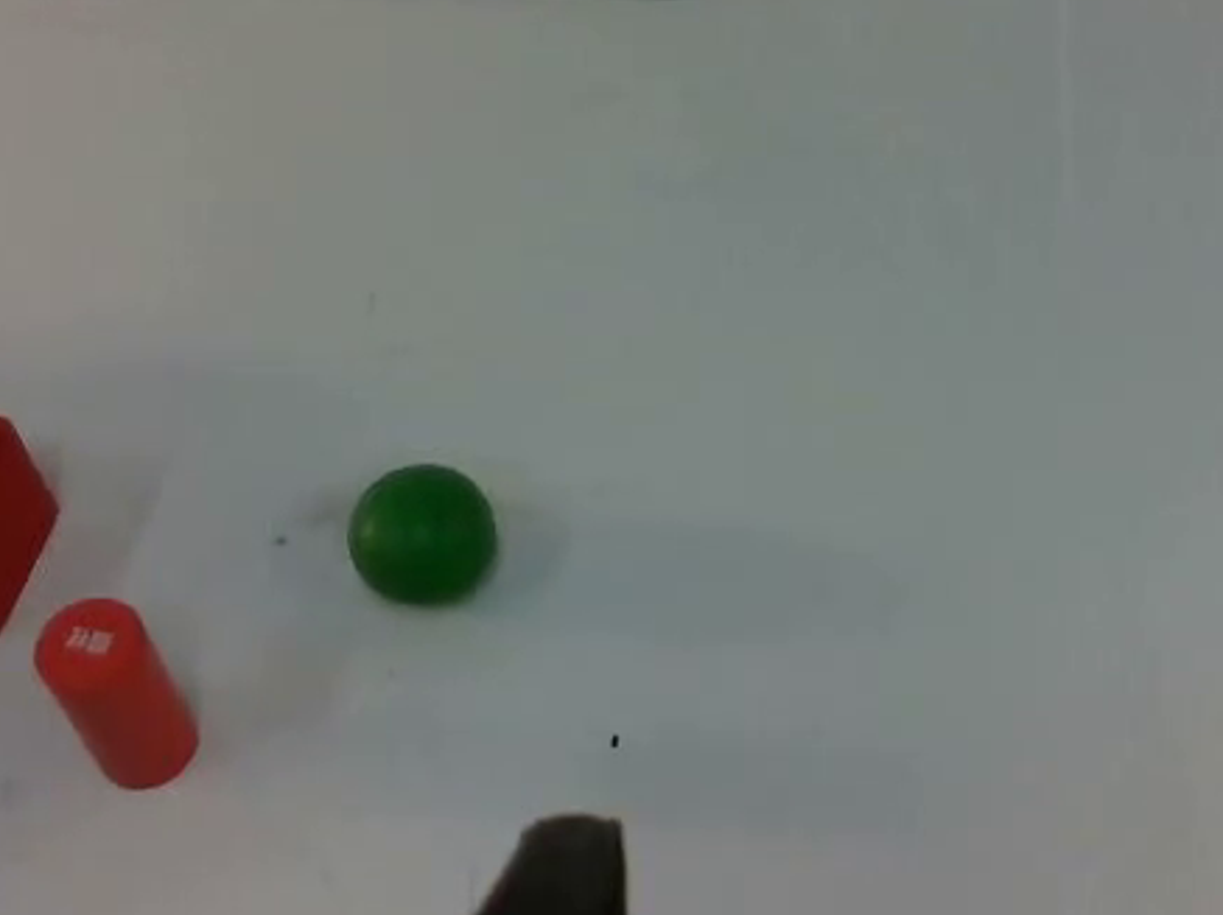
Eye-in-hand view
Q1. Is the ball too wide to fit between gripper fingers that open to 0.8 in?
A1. yep

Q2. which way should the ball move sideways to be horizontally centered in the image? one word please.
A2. right

